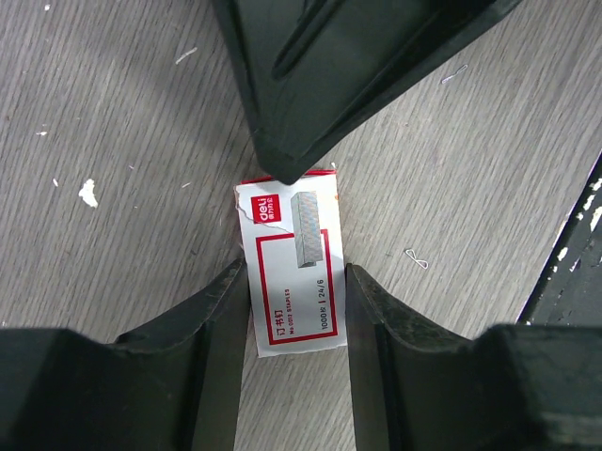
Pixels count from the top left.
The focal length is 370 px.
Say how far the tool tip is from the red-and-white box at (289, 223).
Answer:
About 0.9 in from the red-and-white box at (289, 223).
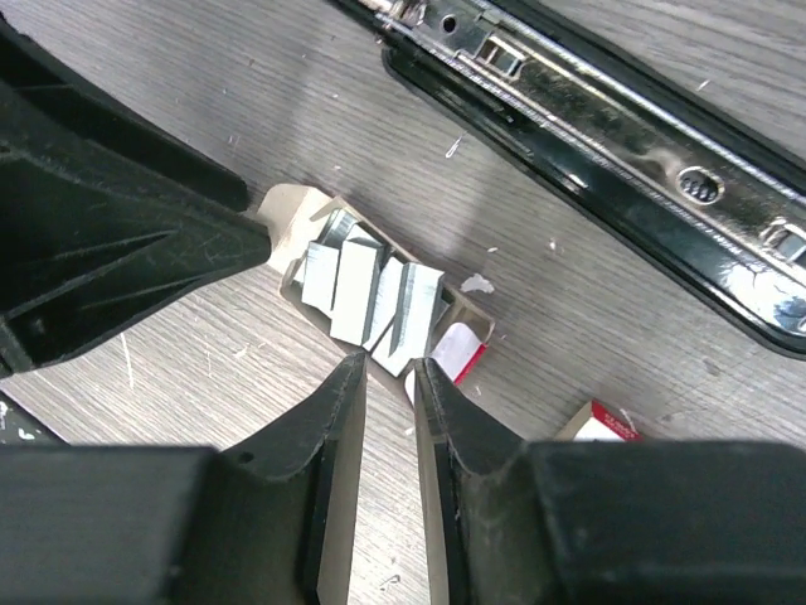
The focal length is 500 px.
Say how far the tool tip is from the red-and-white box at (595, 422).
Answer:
About 2.5 in from the red-and-white box at (595, 422).
